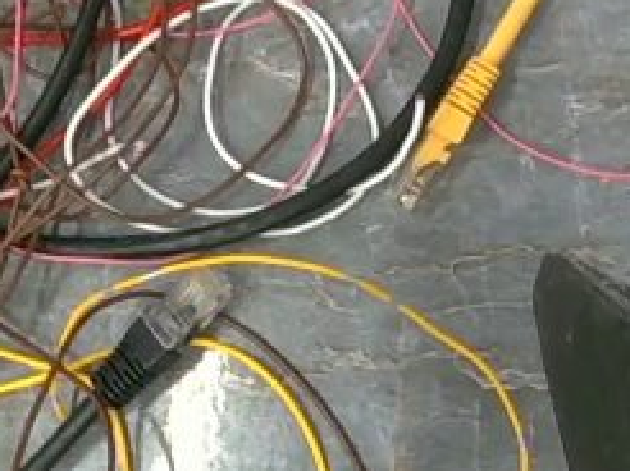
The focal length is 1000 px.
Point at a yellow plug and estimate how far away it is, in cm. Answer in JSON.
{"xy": [457, 113], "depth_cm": 25.2}
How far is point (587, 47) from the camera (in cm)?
26.2
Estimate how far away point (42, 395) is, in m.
0.269
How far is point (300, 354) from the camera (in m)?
0.261
